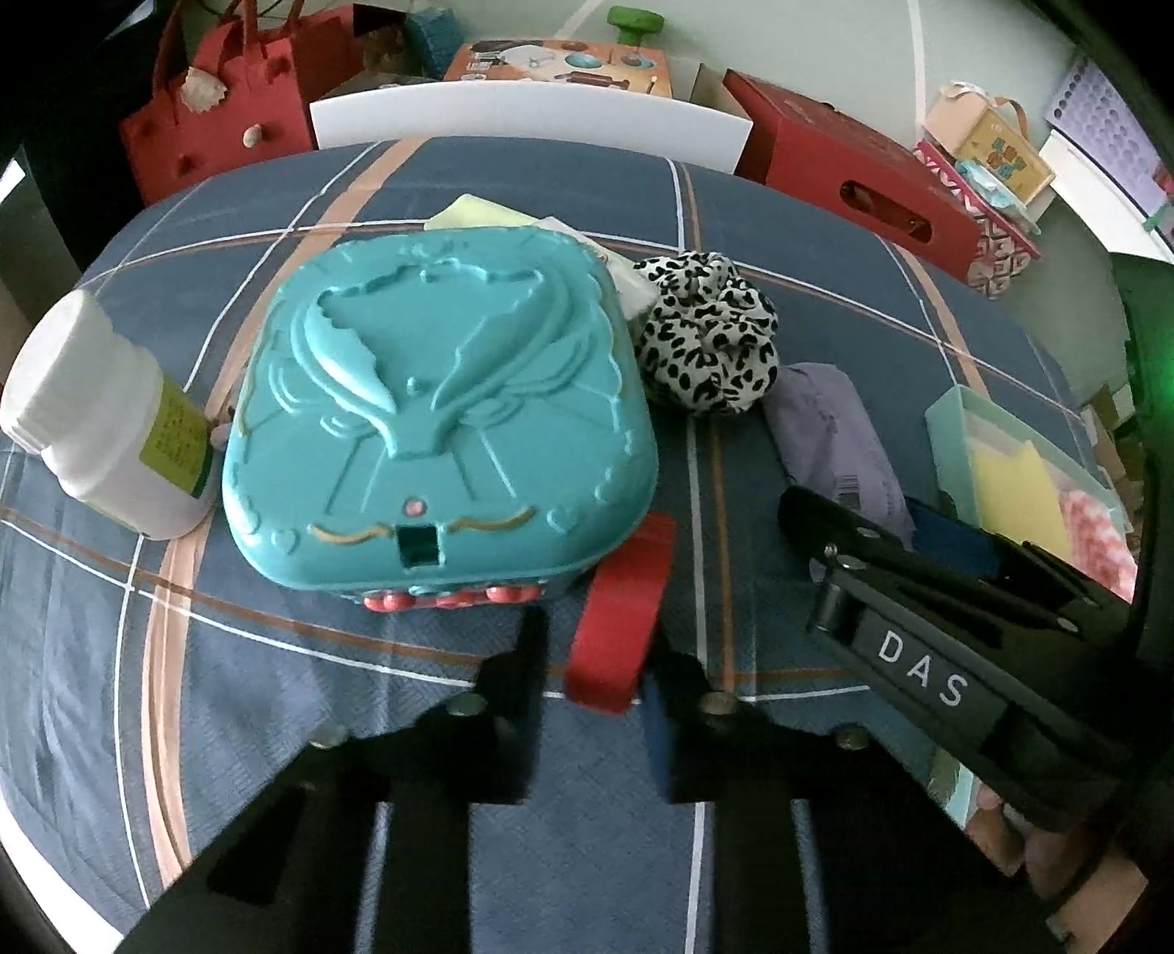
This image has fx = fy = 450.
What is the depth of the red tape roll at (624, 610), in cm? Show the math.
Real size ~ 1.6 cm
Edges: (586, 598), (657, 621)
Size in the image = sqrt((657 - 586)**2 + (621 - 598)**2) = 75 px
Depth = focal length * real size / size in the image = 450 * 1.6 / 75 = 9.6 cm
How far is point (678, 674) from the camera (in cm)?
9.1
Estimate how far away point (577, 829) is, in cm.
11.4
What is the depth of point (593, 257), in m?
0.09
